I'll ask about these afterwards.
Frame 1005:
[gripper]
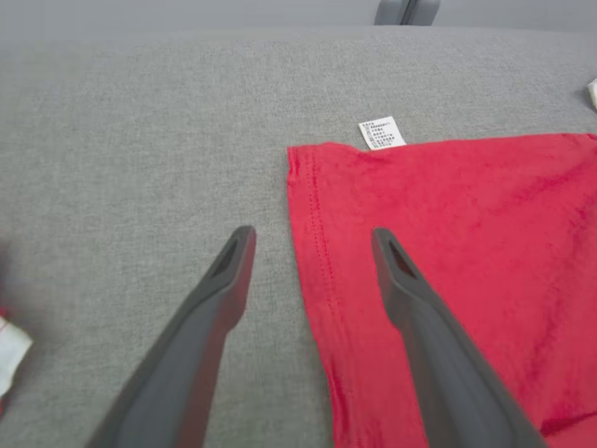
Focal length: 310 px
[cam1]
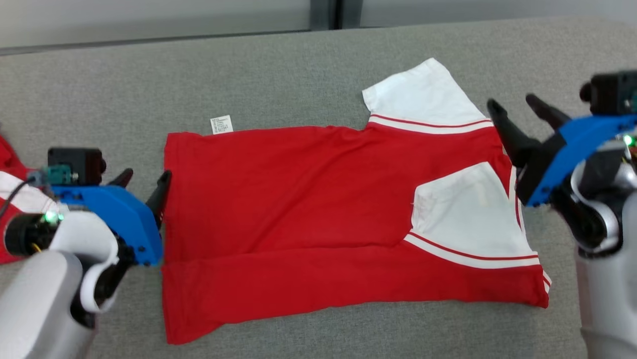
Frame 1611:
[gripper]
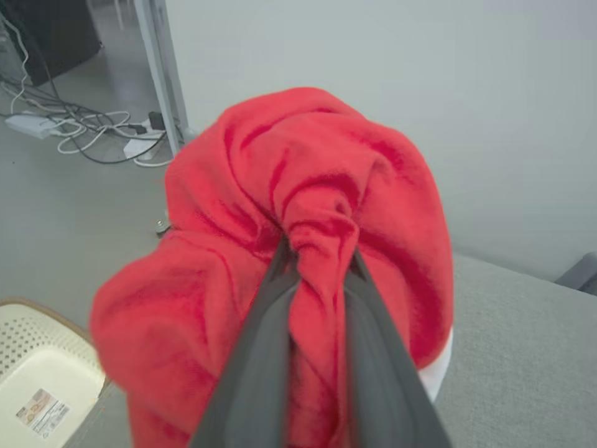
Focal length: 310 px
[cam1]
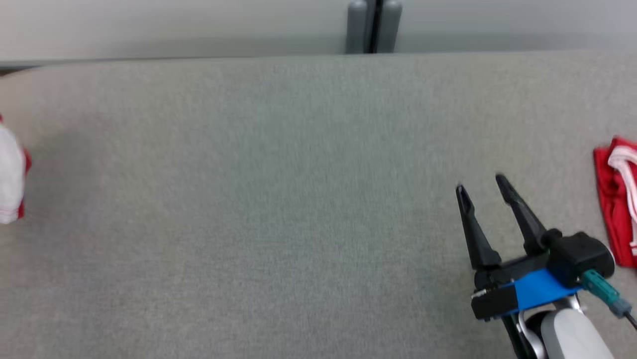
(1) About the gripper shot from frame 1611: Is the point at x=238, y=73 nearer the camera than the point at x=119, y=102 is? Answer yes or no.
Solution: yes
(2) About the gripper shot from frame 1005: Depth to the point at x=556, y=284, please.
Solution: 15.5 cm
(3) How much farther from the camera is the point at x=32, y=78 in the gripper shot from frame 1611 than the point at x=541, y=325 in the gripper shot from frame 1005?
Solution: 120.3 cm
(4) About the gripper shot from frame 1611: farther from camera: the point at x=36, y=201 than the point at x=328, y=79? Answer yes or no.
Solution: yes
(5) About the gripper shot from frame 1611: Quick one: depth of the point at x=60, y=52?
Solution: 143.9 cm
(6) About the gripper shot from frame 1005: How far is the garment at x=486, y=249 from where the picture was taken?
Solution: 16.4 cm
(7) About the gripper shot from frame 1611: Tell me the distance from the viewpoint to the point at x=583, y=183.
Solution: 47.8 cm
